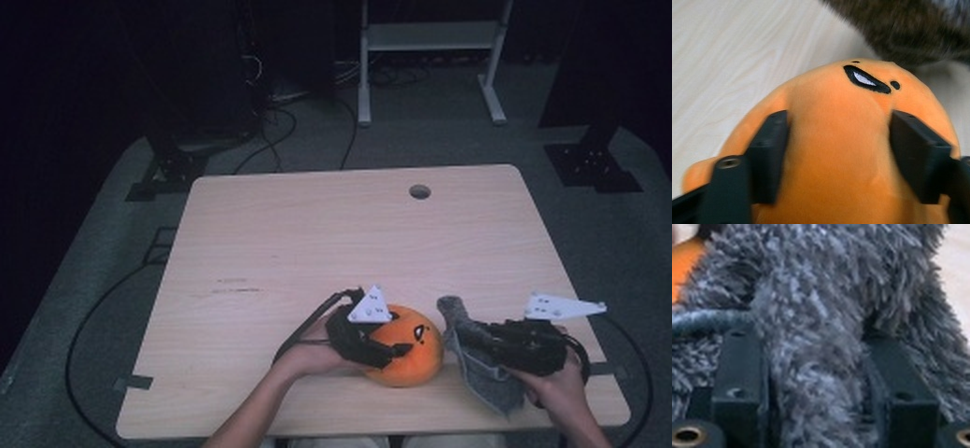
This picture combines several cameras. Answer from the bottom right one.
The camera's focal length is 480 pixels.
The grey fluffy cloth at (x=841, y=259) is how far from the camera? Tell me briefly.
10 cm from the camera.
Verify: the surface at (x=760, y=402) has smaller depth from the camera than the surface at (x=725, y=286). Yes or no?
Yes.
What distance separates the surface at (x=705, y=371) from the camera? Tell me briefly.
10 cm or so.
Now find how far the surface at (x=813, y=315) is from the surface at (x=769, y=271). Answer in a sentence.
I'd say 2 cm.
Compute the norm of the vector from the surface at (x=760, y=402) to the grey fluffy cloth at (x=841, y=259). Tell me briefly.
roughly 4 cm
